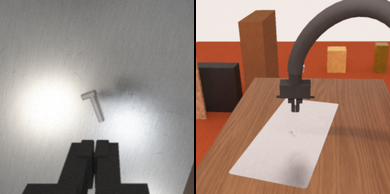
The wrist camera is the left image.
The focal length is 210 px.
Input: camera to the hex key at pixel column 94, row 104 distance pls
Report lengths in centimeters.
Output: 23.1 centimeters
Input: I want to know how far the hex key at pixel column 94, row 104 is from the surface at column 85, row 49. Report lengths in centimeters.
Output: 6.2 centimeters
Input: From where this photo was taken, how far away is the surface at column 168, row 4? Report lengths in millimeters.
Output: 214 millimeters
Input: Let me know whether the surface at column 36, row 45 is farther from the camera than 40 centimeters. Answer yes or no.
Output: No
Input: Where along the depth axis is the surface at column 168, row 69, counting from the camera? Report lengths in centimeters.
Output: 22.4 centimeters
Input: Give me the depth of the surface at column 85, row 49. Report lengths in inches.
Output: 9.0 inches
